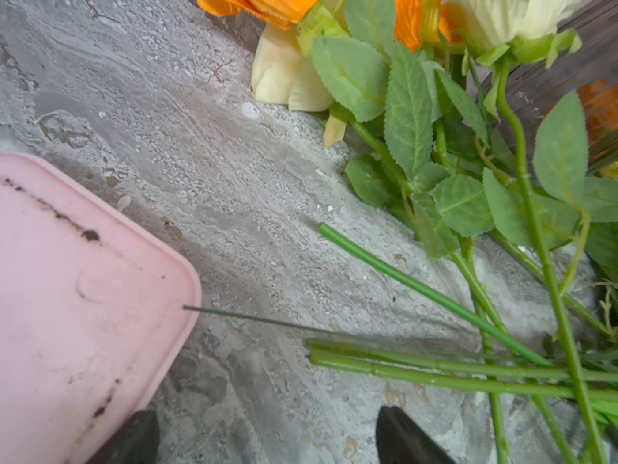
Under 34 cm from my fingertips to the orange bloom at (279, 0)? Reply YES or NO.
YES
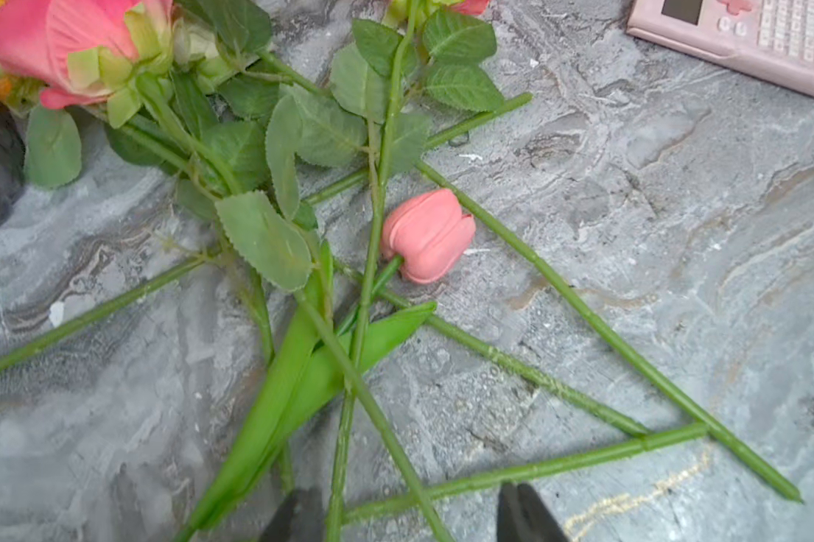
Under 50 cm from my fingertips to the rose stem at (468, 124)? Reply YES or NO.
YES
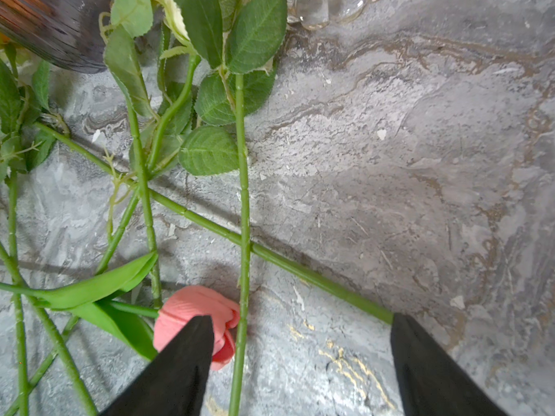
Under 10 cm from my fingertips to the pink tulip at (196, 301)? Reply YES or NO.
YES
